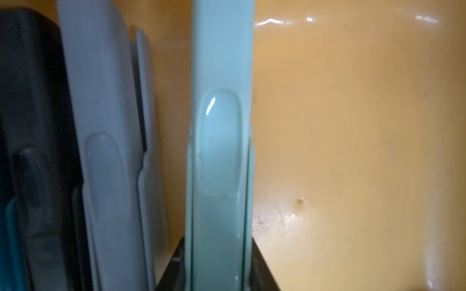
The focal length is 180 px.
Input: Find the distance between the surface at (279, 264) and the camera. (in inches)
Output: 4.6
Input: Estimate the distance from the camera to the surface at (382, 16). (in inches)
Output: 4.3
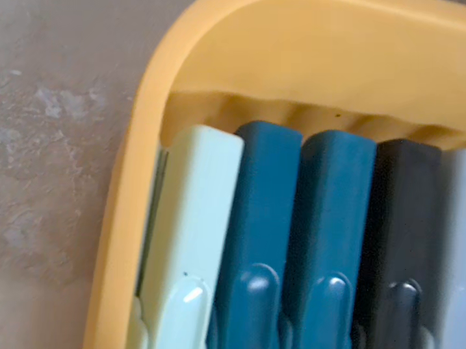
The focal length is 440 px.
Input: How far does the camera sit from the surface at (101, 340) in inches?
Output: 3.8
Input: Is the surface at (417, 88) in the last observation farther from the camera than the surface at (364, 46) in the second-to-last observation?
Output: Yes.
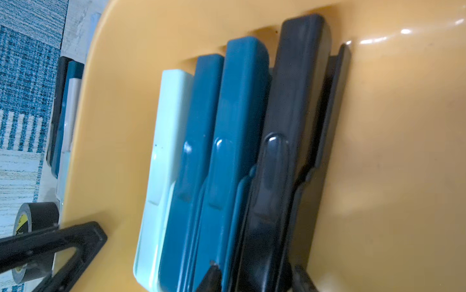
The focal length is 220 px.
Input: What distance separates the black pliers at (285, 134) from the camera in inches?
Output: 3.7
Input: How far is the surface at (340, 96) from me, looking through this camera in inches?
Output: 4.2
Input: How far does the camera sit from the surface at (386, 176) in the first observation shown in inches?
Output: 4.7
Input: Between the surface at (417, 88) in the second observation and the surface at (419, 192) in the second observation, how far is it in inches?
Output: 1.4
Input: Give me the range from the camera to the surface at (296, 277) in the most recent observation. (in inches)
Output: 3.2
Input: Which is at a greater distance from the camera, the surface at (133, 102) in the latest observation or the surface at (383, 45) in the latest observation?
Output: surface at (133, 102) in the latest observation
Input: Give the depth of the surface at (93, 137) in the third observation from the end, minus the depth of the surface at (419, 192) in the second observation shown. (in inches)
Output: -5.0
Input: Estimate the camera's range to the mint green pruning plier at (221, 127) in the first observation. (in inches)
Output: 2.6
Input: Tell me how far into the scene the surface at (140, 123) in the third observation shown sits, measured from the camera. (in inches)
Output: 6.5
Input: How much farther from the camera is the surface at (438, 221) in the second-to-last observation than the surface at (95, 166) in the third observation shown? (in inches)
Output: 1.6
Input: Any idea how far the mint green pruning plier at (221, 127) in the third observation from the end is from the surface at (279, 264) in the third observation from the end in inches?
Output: 3.9
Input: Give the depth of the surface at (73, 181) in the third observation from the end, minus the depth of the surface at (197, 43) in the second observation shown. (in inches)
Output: -2.0
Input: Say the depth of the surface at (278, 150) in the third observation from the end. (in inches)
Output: 4.3
